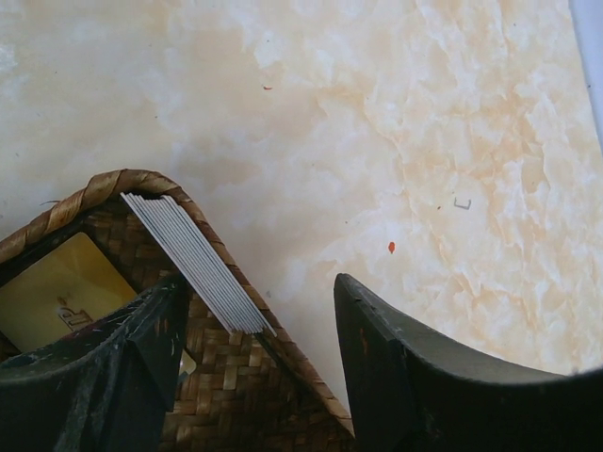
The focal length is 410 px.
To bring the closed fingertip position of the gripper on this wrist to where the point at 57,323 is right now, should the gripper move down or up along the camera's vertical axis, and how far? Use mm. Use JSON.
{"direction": "down", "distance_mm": 23}

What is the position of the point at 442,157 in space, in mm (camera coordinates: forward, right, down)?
(279, 93, -45)

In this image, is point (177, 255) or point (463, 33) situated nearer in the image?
point (177, 255)

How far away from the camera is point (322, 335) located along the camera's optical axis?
9.60 inches

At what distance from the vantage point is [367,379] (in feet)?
0.34

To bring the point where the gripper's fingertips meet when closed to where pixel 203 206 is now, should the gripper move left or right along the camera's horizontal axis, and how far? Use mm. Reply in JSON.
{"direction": "left", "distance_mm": 36}

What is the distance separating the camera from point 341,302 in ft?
0.46

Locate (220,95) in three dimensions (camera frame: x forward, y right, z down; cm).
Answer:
(21.4, -4.3, -6.9)

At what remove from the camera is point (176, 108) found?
0.671 feet

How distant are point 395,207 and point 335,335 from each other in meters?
0.09

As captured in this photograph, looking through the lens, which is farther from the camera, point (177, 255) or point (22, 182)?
point (22, 182)

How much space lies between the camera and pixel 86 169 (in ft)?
0.61

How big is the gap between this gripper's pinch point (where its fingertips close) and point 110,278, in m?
0.09

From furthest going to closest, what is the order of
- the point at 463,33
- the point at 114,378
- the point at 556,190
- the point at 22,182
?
the point at 556,190 > the point at 463,33 > the point at 22,182 > the point at 114,378

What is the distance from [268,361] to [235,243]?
2.73 inches

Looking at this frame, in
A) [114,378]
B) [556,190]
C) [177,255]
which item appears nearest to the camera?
[114,378]

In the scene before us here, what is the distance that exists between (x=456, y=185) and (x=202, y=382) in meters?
0.21

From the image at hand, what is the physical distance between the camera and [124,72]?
0.635 ft

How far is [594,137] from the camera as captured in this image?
346 mm

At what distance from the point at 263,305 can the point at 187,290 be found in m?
0.03

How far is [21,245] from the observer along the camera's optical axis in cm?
11.2

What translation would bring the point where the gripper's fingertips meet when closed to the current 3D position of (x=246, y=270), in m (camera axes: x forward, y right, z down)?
(0.075, -0.015, 0.003)

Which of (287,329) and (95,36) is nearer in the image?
(95,36)

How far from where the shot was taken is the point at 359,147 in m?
0.25

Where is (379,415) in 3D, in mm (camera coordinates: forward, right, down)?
(94, 18, 44)

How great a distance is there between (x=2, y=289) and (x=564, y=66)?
0.40 meters

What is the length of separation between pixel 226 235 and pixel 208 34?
4.20 inches
